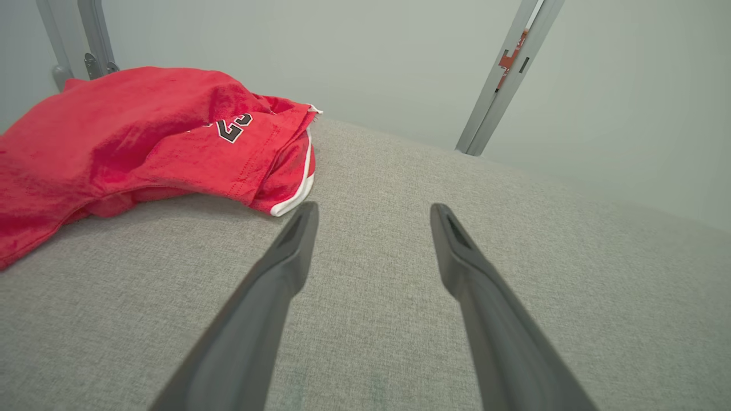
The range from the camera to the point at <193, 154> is 0.221 m.
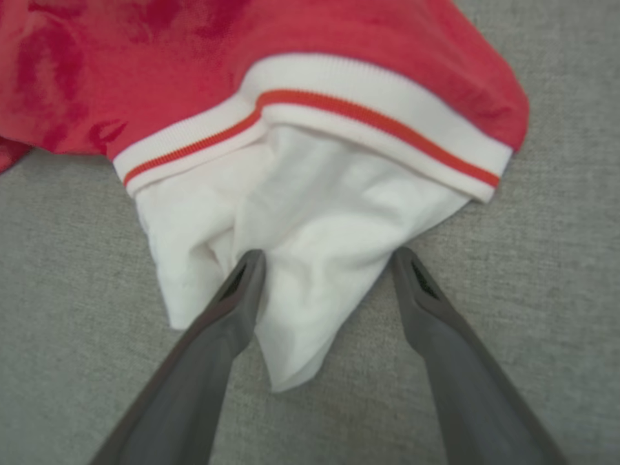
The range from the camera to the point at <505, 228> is 0.090 m.
